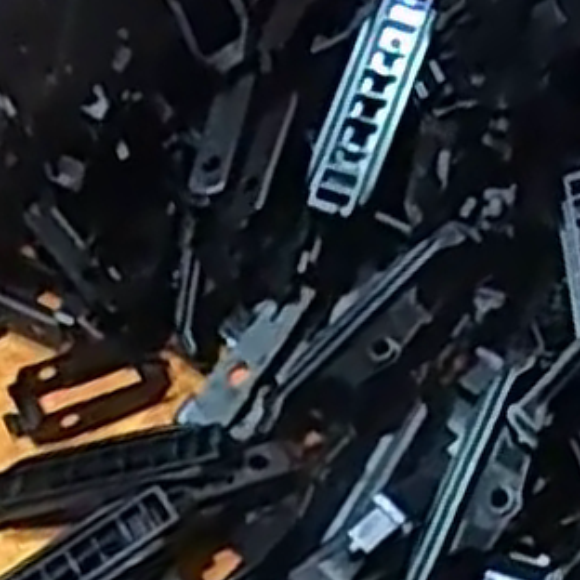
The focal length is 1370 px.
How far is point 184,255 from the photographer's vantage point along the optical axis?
1.393 feet

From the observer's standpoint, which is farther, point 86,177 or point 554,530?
point 86,177

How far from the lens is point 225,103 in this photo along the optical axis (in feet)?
1.318

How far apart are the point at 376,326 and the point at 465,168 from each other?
5.2cm

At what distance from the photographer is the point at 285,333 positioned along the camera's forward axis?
0.400 metres

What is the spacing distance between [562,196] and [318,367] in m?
0.084

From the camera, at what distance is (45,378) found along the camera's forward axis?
42.6cm

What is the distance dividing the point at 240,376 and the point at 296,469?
0.113 ft

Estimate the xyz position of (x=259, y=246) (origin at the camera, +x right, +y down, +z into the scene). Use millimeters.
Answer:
(-9, -13, 405)

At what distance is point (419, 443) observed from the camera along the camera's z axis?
14.82 inches

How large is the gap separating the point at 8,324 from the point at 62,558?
0.345 feet

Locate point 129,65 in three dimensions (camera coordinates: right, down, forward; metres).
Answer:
(-0.049, -0.069, 0.429)

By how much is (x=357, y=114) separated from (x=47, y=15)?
0.384ft

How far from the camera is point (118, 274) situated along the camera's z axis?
0.423 metres

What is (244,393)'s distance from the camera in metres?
0.398

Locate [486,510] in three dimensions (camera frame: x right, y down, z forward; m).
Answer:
(0.050, 0.057, 0.346)

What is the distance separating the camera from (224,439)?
383mm

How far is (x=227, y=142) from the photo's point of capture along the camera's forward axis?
1.301ft

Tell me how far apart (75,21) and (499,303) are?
0.509 ft

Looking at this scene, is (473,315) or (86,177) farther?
(86,177)
